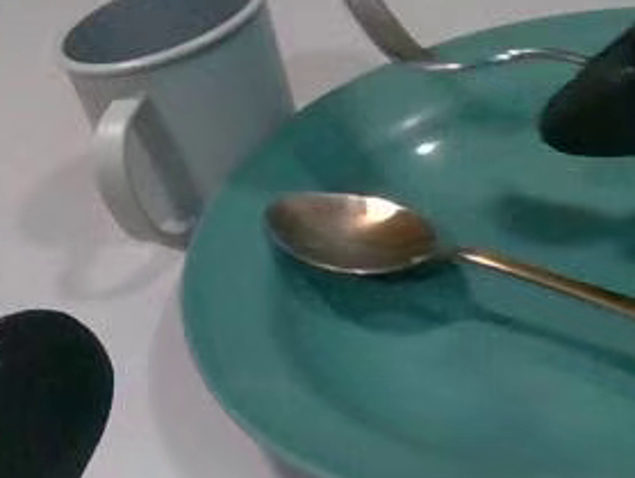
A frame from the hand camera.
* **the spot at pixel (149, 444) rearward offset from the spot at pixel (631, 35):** 3.7 cm
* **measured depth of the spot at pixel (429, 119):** 34.2 cm
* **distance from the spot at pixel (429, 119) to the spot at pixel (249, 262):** 9.8 cm
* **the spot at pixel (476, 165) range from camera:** 32.5 cm
